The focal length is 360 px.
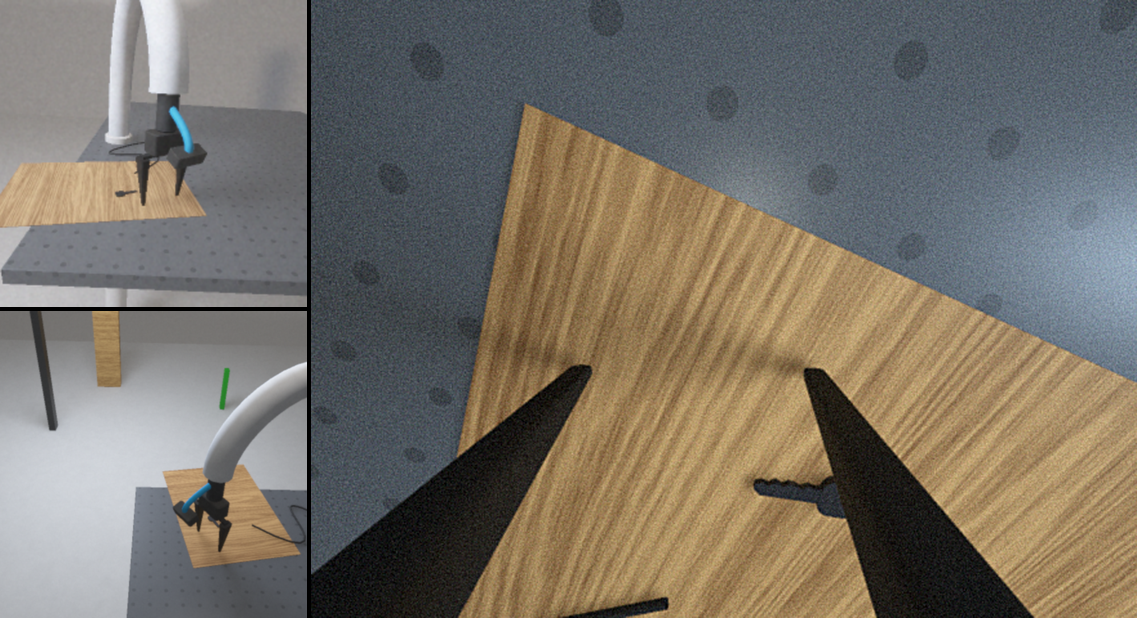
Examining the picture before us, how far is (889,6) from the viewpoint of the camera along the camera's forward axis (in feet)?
0.300

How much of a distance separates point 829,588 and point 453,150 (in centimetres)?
24.1

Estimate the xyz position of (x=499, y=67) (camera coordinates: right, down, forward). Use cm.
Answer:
(-6.2, -6.6, 9.8)

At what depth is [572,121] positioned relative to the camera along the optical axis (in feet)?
0.338

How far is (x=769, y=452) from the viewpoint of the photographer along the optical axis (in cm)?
14.7

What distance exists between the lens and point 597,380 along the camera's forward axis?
0.135 metres

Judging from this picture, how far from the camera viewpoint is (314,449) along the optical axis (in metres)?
0.153

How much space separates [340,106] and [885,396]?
196mm

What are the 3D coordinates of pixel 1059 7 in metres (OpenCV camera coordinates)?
(0.085, -0.077, 0.091)

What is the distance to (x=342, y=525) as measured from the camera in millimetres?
171

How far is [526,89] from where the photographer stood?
0.100 meters

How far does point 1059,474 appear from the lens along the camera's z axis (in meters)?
0.148

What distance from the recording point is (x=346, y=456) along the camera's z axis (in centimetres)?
15.4

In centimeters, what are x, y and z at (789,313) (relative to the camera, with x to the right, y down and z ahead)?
(2.2, 0.2, 12.3)
